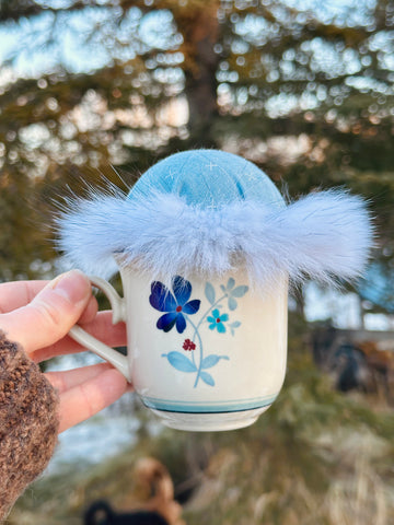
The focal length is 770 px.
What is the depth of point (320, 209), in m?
0.376
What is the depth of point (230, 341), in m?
0.376
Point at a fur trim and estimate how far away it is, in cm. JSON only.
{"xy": [219, 236], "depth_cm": 35.8}
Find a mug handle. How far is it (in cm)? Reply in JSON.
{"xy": [116, 318], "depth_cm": 41.7}
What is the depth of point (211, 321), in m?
0.373
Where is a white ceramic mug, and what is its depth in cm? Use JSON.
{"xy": [199, 348], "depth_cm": 37.5}
